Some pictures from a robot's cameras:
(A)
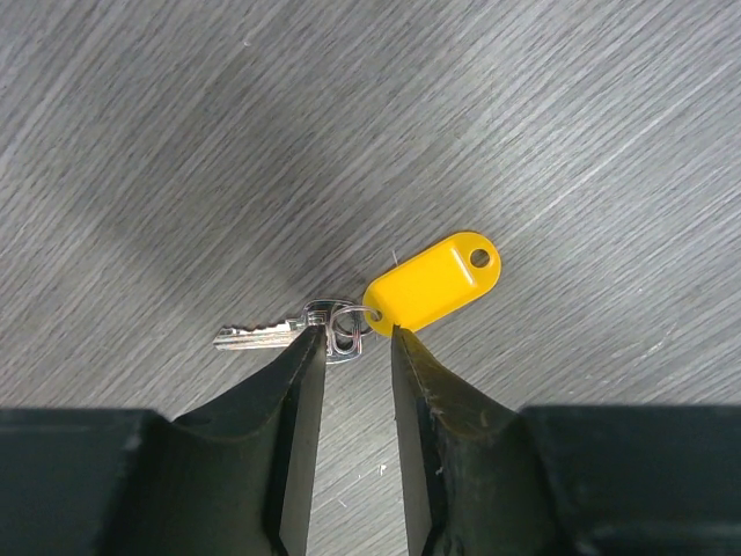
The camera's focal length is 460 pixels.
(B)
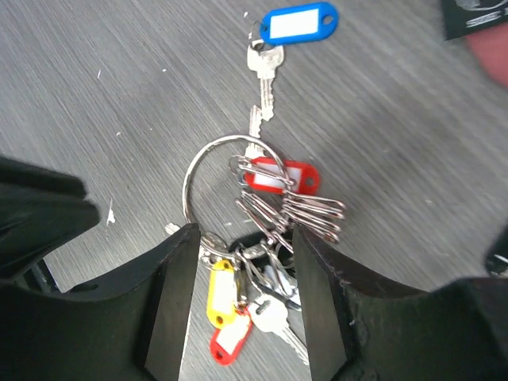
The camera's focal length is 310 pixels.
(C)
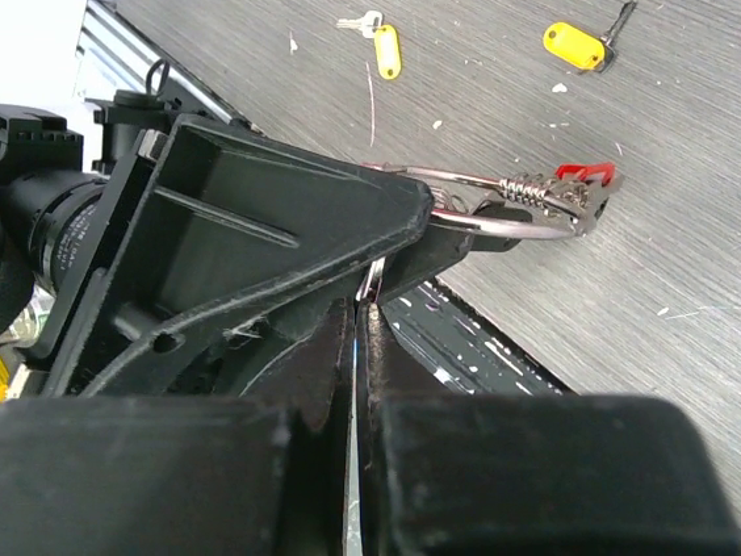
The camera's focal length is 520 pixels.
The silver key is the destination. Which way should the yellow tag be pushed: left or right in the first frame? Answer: left
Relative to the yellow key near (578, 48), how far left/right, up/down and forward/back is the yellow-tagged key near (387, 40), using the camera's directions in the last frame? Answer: 5.5 inches to the left / 1.7 inches up / 3.6 inches forward
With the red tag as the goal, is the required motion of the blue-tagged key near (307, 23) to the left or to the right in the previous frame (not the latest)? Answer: left
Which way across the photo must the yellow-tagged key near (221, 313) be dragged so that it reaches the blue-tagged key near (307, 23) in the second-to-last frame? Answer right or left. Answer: right
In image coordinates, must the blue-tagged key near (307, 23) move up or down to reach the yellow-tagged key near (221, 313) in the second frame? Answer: down
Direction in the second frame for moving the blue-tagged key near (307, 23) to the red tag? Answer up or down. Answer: down
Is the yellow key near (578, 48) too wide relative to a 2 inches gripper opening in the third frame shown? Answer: no
